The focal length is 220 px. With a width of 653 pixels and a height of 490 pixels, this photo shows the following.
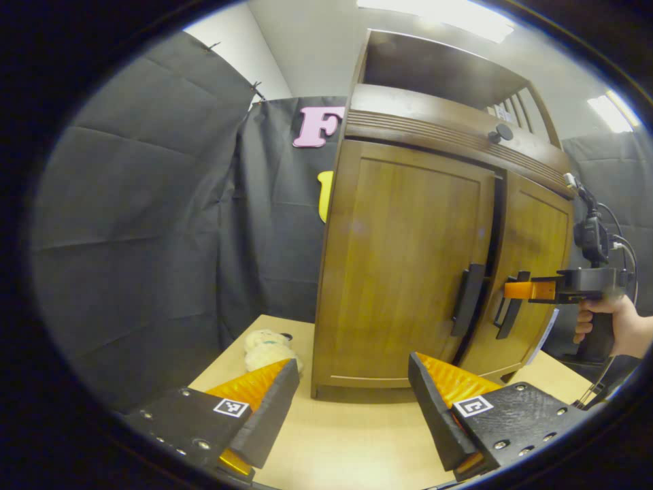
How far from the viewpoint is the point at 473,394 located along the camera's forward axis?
6.5 cm

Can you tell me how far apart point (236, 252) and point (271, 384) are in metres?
1.026

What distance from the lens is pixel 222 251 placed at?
1012 mm

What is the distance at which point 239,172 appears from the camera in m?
1.008

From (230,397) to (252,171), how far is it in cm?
109.1

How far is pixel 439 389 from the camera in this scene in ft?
0.252

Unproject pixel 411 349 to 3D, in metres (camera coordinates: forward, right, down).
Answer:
(0.302, 0.136, 0.197)

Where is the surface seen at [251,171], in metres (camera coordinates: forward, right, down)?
(0.987, -0.382, -0.416)

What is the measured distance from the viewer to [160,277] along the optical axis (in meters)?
0.703

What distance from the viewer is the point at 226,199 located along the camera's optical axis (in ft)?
3.283

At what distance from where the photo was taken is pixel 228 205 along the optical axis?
1.002 meters

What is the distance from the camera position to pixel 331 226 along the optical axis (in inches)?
10.88

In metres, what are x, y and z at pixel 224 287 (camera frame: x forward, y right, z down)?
(1.031, -0.540, 0.247)

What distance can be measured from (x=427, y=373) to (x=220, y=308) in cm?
117.1

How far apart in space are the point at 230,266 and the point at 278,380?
1.036 m

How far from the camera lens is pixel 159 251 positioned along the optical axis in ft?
2.285
